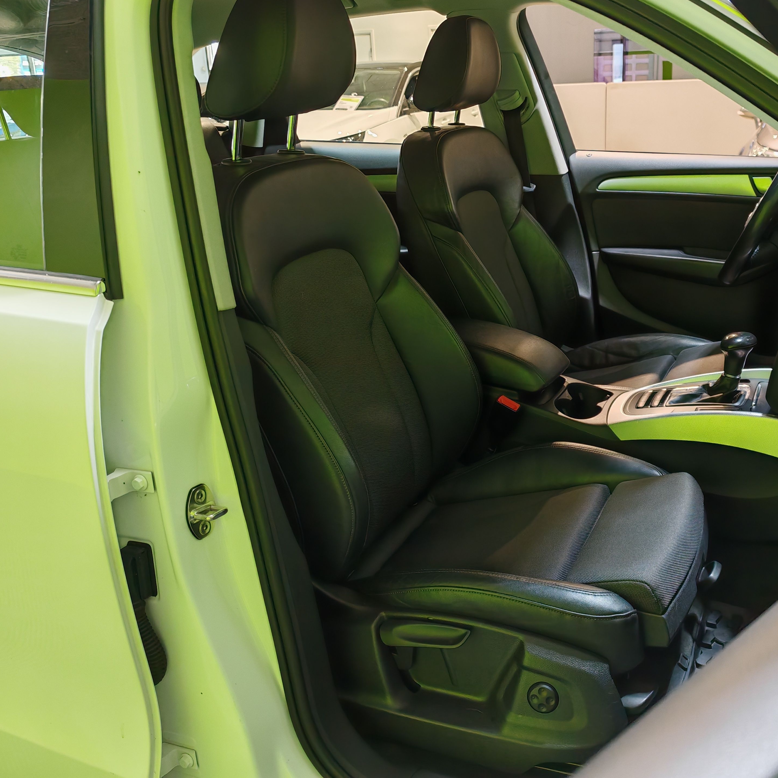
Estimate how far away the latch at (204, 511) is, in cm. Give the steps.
Edges: (190, 489), (217, 519)
True size ≈ 4.9 cm
Size in pixels = √((217 - 190)² + (519 - 489)²) = 40 px
Focal length ≈ 860 px
Distance = focal length · true size / size in pixels = 860 · 4.9 / 40 = 105.3 cm
